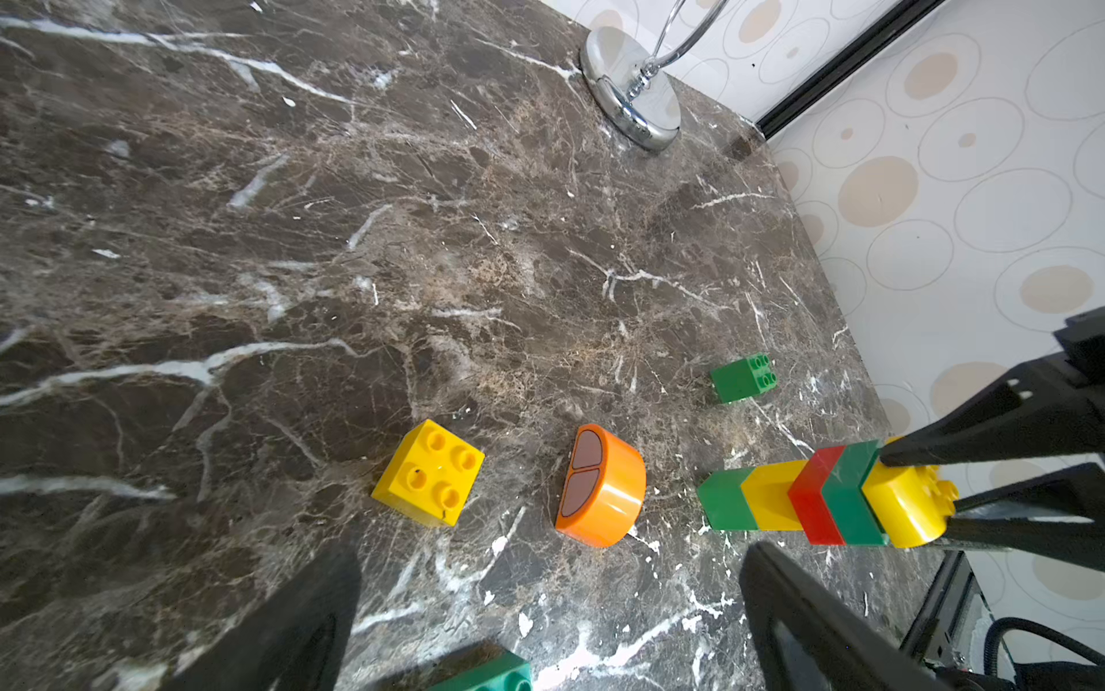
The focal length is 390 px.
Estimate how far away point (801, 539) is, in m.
0.364
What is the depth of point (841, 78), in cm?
66.0
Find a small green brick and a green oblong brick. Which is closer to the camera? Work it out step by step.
Small green brick: at (746, 378), depth ≈ 34.1 cm
Green oblong brick: at (857, 524), depth ≈ 21.1 cm
Comparison: 21.1 < 34.1
Answer: green oblong brick
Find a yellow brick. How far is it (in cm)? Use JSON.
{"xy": [765, 488], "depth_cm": 26.2}
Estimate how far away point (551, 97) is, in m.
0.371
